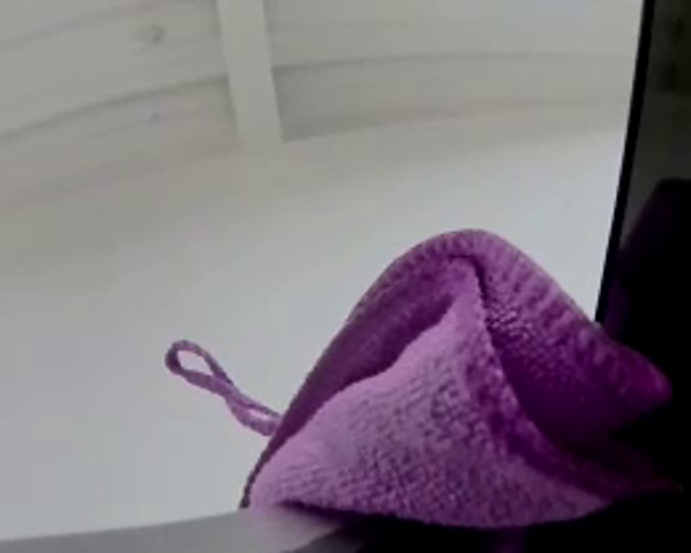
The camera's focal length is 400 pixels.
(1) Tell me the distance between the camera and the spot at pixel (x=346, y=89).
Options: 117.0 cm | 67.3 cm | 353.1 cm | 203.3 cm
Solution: 117.0 cm
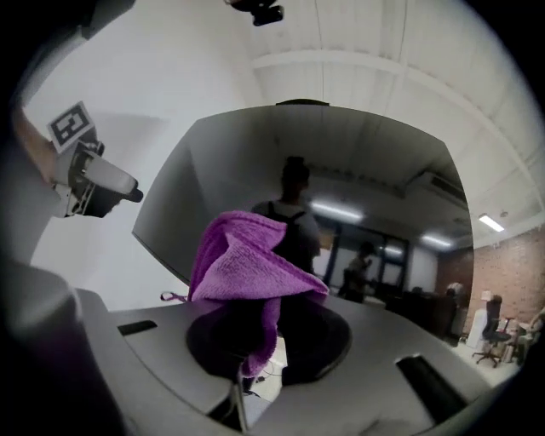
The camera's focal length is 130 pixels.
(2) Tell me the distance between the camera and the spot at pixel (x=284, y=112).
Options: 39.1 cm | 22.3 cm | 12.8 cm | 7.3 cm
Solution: 39.1 cm
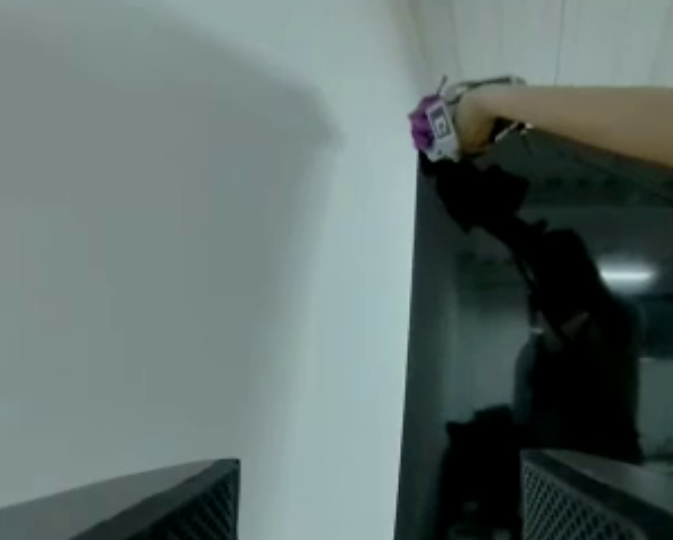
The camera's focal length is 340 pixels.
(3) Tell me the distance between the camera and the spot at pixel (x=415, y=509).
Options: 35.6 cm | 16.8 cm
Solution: 35.6 cm
